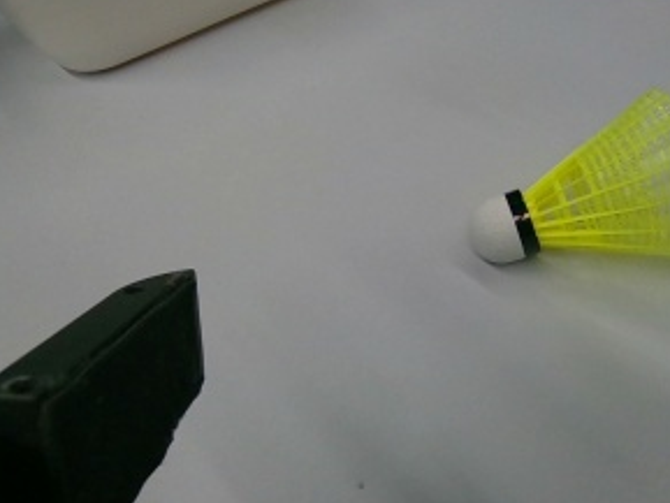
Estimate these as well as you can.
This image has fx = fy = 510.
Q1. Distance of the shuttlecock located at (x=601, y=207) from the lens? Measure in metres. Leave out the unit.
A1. 0.16

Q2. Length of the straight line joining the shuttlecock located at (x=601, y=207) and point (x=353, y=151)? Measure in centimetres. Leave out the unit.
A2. 13

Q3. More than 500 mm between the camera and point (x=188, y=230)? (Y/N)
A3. N

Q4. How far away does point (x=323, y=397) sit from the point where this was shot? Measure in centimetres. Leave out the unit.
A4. 17

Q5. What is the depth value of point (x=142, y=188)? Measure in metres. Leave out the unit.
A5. 0.27

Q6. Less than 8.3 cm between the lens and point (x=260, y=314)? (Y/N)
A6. N

